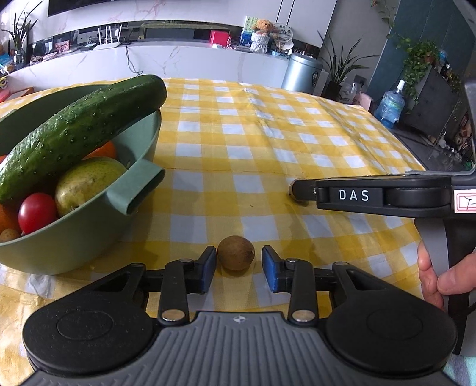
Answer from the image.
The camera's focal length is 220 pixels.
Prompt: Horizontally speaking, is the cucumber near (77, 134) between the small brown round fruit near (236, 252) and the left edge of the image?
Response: yes

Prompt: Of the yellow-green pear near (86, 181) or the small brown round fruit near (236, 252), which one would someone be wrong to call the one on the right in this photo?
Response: the yellow-green pear

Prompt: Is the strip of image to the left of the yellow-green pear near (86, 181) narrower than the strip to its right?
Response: yes

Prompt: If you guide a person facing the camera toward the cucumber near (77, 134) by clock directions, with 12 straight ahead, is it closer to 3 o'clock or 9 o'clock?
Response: 3 o'clock

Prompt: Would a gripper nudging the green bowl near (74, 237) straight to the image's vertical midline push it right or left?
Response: right

